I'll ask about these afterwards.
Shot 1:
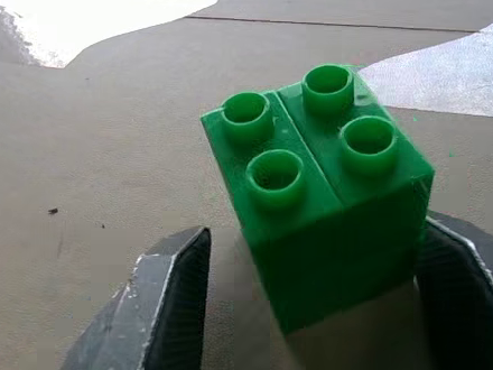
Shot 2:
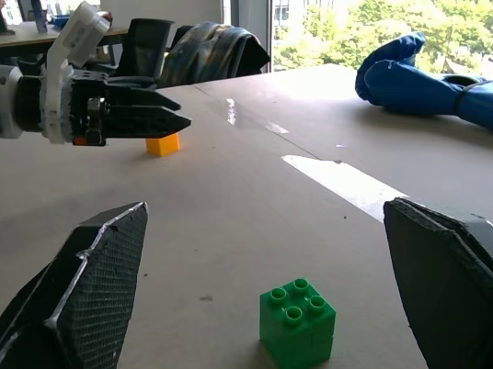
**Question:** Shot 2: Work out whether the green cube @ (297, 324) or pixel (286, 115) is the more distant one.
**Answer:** I think pixel (286, 115).

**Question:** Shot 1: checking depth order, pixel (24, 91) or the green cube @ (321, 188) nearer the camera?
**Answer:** The green cube @ (321, 188), it seems.

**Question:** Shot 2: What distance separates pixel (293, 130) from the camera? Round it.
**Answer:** Maybe 53cm.

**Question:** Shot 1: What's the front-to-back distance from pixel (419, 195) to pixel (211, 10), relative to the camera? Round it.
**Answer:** Pixel (211, 10) sits 13cm further back.

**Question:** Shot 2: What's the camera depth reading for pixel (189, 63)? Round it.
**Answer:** I'd say 104cm.

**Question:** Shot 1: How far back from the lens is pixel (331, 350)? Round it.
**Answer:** Looks like 9cm.

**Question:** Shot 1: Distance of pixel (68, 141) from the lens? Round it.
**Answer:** Maybe 16cm.

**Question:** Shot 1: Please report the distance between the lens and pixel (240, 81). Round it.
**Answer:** It's about 16cm away.

